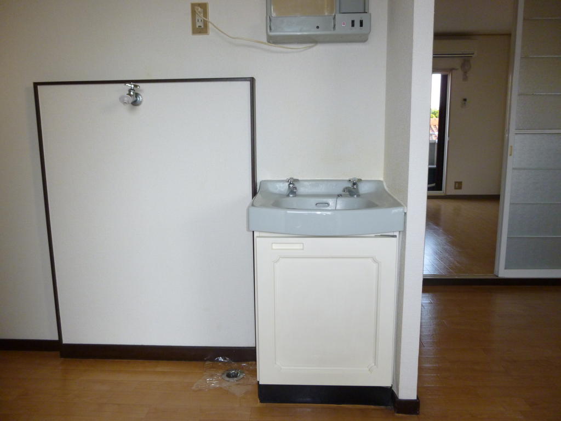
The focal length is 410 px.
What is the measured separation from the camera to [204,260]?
2.10 m

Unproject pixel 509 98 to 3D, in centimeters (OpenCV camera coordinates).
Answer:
(174, -85, 315)

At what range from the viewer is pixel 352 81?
2.05m

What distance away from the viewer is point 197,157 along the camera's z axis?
2.02m

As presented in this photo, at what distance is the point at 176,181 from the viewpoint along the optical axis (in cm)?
204

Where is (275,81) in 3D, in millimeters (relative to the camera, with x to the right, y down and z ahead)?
(-23, -642, 2062)

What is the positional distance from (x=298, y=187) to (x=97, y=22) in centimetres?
128

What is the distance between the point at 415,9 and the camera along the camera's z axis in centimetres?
150

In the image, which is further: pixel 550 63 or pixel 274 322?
pixel 550 63

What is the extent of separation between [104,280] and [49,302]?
1.31 ft

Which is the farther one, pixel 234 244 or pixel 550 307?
pixel 550 307

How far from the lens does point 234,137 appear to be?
1.99 meters

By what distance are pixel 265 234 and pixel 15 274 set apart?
1.50 m

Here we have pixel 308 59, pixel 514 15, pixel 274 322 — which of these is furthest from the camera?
pixel 514 15

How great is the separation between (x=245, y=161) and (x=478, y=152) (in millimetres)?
6405

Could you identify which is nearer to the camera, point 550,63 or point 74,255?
point 74,255

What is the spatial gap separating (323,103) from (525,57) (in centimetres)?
200

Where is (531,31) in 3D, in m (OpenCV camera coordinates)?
(1.86, -1.32, 3.07)

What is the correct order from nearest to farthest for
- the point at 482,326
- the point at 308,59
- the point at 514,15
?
1. the point at 308,59
2. the point at 482,326
3. the point at 514,15

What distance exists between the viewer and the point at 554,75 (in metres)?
3.10

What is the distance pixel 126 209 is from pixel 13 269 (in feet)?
2.50

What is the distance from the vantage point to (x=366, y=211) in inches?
63.2

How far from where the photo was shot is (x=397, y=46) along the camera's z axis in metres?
1.78
